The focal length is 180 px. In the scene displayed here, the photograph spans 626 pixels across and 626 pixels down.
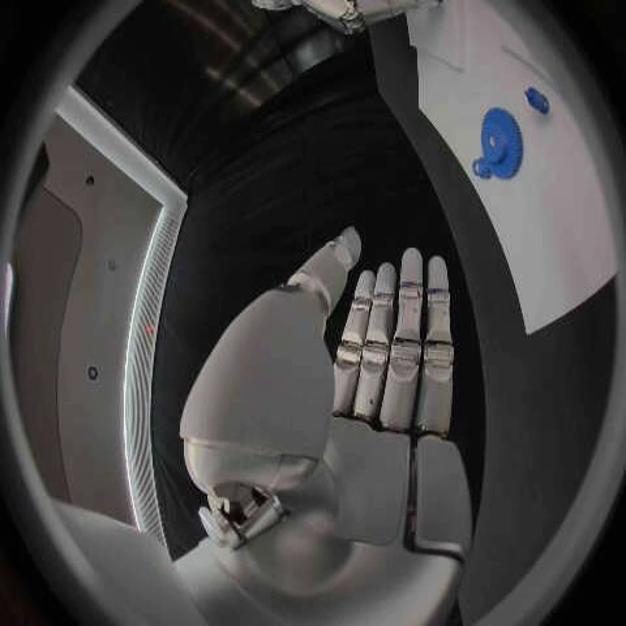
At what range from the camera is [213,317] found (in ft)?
2.997

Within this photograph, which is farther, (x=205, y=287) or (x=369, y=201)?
(x=205, y=287)

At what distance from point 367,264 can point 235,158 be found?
56.31 inches

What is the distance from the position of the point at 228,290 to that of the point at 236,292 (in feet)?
0.238

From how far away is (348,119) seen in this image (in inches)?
31.07

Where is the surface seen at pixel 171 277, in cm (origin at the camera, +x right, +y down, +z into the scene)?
(-132.5, -27.3, 131.1)

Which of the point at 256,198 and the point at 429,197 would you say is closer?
the point at 429,197

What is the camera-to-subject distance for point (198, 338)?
94.2 centimetres

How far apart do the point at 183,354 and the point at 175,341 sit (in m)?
0.169

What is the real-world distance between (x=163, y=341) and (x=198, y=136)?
57.95 inches

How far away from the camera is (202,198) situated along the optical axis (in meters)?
1.352

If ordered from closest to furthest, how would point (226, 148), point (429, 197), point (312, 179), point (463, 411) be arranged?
1. point (463, 411)
2. point (429, 197)
3. point (312, 179)
4. point (226, 148)

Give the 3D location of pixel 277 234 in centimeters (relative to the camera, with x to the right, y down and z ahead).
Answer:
(-18.7, -31.0, 81.8)

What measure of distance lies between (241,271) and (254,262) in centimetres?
9.1

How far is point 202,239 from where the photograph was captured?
3.789 feet

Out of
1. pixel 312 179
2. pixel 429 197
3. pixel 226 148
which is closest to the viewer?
pixel 429 197

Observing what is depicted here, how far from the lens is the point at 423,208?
1.808 feet

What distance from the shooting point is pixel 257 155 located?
3.524 ft

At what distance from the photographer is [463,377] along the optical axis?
0.388m

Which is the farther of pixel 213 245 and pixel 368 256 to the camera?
pixel 213 245

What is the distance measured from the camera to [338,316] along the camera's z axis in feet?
2.017

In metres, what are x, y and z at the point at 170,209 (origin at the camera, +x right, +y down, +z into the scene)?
(-1.608, -0.928, 1.451)

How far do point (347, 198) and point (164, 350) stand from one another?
1.557 m
